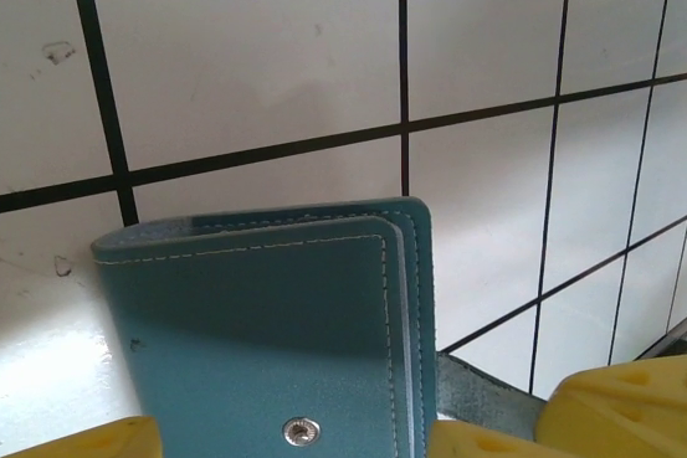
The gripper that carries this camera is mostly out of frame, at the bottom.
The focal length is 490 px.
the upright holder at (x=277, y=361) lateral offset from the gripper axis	Left by 4 millimeters
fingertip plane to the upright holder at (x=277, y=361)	20 millimeters
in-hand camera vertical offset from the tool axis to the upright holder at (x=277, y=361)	Up by 3 millimeters
